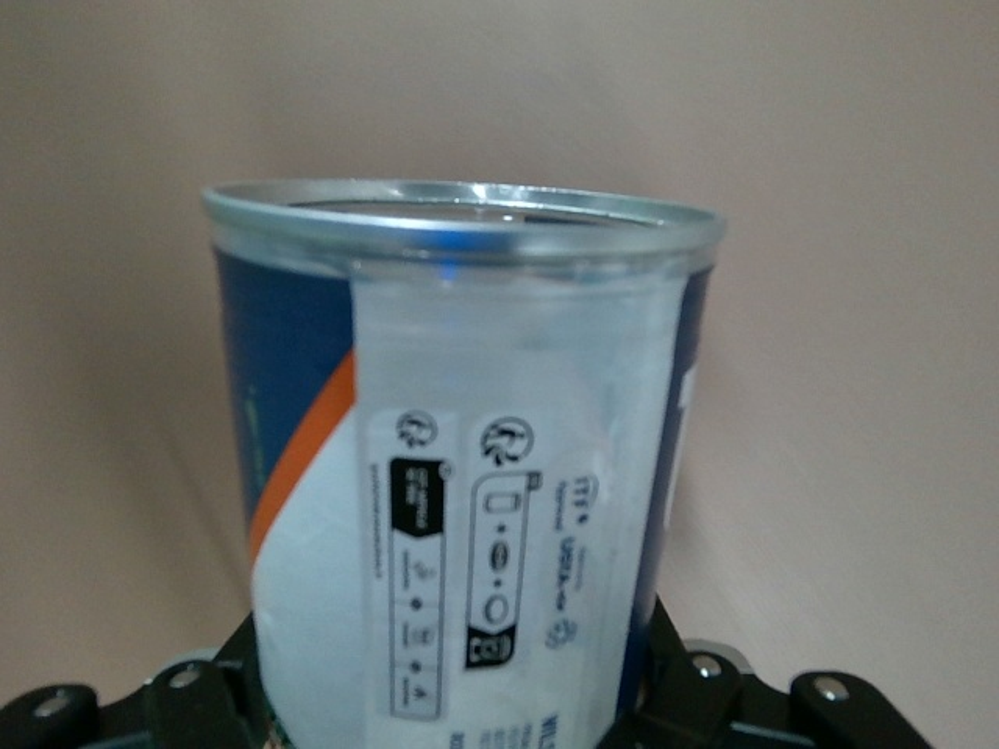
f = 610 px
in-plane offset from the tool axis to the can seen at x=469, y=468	5 millimeters right; 56 millimeters up.
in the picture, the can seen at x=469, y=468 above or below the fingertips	Above.
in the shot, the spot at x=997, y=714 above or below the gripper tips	Below.
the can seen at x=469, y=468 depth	82 millimeters.
